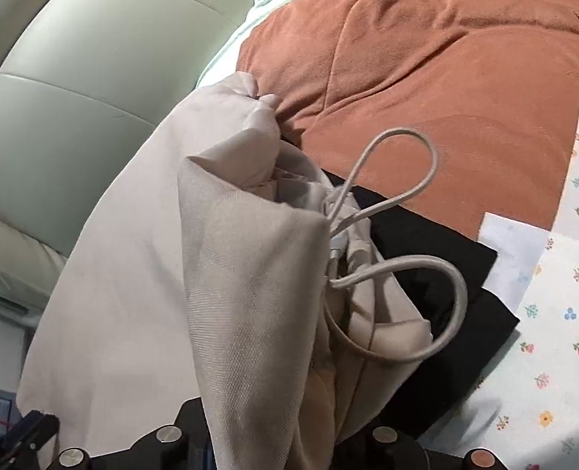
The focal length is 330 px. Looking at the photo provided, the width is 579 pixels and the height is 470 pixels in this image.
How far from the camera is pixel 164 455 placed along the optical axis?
0.199 feet

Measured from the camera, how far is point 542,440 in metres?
0.09

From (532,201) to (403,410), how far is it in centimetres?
13.7

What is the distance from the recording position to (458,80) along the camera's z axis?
0.23m

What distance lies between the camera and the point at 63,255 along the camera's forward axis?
42.4cm

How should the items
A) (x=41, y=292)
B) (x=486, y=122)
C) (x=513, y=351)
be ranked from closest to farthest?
(x=513, y=351) < (x=486, y=122) < (x=41, y=292)

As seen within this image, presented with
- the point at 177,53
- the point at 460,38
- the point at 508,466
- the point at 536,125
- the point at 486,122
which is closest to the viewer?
the point at 508,466

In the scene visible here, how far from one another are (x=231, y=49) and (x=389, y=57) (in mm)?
261

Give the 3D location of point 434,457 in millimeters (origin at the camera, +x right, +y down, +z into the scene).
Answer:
(39, 55, 65)

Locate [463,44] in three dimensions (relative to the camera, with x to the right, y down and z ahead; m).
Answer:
(0.159, -0.183, 0.238)

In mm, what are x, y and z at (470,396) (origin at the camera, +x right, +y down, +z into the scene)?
(88, 73, 126)

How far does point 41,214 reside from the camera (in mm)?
395

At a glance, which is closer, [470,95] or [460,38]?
[470,95]

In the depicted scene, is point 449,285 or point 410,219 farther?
point 410,219

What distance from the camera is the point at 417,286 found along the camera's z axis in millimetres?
156

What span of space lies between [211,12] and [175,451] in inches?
22.85

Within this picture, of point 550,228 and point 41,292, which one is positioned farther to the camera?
point 41,292

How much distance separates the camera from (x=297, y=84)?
31.6 cm

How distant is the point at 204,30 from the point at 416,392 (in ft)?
1.81

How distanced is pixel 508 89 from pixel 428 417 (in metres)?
0.23

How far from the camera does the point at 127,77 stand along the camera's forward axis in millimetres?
414

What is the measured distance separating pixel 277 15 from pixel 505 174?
312mm

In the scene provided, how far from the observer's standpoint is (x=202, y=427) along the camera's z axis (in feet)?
0.25
